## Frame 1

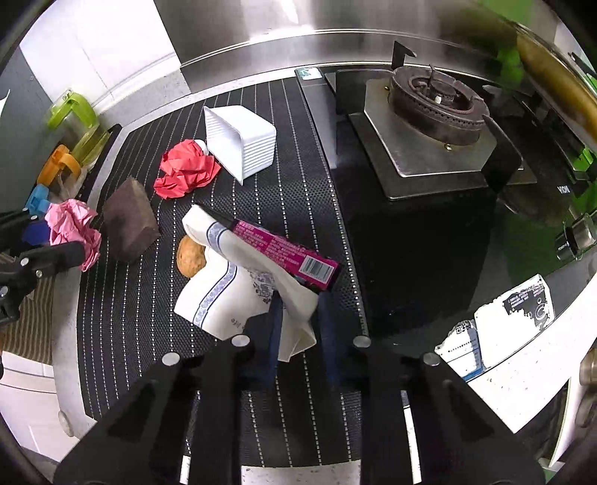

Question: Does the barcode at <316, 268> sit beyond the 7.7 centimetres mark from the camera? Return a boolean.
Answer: true

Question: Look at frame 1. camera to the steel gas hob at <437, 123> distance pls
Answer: 16.8 centimetres

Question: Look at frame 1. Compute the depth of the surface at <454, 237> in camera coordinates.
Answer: 14.8 centimetres

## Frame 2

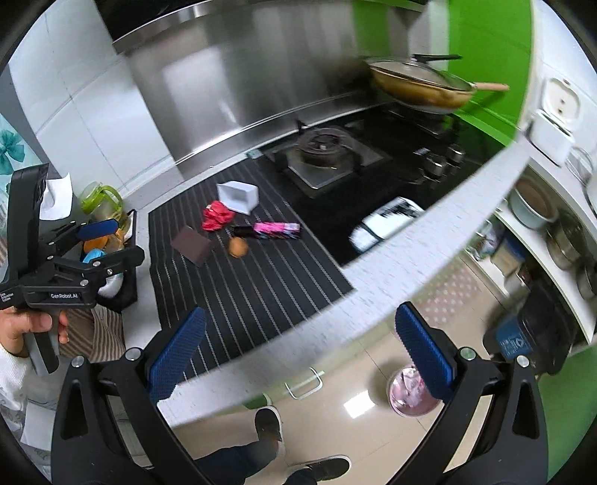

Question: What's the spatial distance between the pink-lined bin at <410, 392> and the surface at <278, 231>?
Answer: 86.1 centimetres

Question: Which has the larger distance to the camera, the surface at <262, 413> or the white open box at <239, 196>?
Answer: the surface at <262, 413>

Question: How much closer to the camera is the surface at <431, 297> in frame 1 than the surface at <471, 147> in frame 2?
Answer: 34.3 centimetres

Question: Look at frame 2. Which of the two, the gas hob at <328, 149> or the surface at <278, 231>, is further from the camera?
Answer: the gas hob at <328, 149>

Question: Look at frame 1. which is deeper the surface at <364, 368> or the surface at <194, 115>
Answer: the surface at <194, 115>

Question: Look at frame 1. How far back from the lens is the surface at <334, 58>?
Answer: 28.8 centimetres

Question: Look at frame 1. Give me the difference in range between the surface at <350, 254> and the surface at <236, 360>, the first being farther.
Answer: 9.1 centimetres

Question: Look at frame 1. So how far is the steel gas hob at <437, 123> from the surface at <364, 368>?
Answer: 21.6 centimetres

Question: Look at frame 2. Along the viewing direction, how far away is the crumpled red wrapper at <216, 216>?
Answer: 39.8 centimetres

